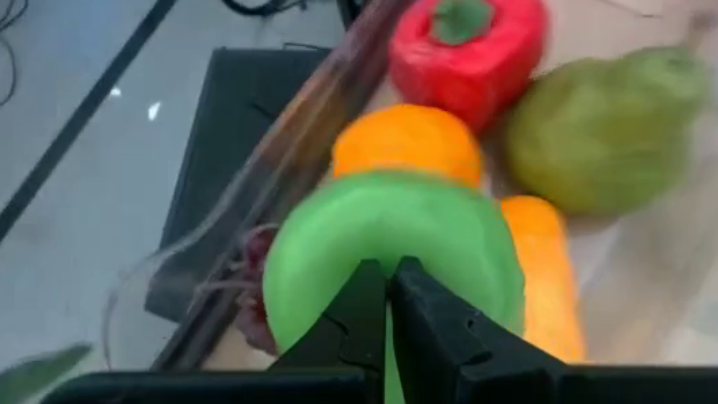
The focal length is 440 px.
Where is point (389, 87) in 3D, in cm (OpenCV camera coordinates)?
(1.9, -7.3, 28.2)

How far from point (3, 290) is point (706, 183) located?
5.341 feet

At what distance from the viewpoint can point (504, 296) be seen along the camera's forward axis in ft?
0.365

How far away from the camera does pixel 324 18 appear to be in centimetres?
132.1

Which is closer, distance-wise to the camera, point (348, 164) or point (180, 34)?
point (348, 164)

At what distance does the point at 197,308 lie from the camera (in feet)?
0.799

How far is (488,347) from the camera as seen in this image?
0.209 ft

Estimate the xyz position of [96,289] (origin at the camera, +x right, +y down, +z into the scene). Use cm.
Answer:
(-74.2, 24.7, 120.8)

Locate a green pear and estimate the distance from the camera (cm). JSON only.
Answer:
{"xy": [603, 125], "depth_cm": 18.7}

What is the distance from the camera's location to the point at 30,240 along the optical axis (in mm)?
1287

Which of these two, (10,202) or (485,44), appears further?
(10,202)

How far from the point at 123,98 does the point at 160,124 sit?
0.180m

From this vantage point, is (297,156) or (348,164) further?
(297,156)

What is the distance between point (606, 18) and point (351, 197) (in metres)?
0.251

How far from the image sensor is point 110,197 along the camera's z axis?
1281 millimetres

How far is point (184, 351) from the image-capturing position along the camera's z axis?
9.64 inches

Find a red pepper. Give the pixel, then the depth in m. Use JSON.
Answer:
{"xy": [468, 37], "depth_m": 0.196}

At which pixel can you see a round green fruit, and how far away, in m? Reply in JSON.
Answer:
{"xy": [378, 241], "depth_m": 0.111}

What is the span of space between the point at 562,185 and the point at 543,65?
0.100 metres

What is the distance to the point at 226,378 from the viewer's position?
35 millimetres
